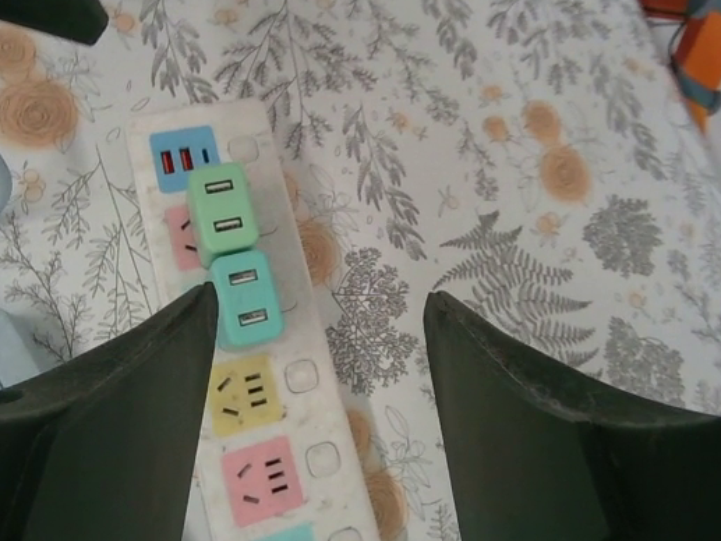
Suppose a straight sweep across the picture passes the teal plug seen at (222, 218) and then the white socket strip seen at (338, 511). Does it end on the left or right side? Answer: Right.
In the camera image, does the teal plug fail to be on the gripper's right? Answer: Yes.
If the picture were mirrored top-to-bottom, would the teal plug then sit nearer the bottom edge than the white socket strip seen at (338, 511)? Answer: Yes.
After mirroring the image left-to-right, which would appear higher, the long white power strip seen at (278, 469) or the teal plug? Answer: The teal plug.
